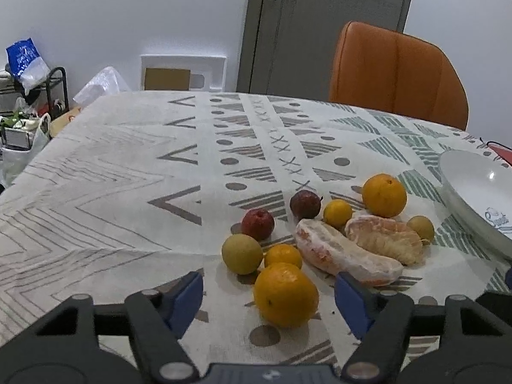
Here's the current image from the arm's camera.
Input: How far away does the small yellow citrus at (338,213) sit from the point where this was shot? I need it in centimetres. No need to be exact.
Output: 25 cm
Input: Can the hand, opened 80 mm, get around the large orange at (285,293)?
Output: yes
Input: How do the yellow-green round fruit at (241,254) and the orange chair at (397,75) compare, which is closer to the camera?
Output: the yellow-green round fruit
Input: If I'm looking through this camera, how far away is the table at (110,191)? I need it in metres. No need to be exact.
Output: 0.25 m
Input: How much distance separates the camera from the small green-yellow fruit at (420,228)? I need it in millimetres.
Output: 252 mm
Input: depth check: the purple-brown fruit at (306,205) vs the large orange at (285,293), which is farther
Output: the purple-brown fruit
